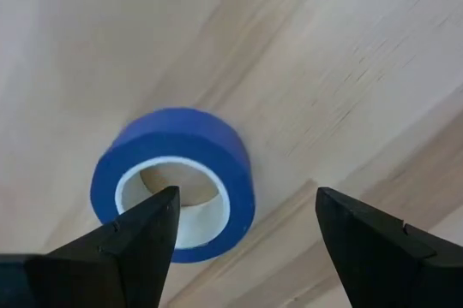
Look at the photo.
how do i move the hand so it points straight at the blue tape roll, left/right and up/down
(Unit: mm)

left by 25, up by 30

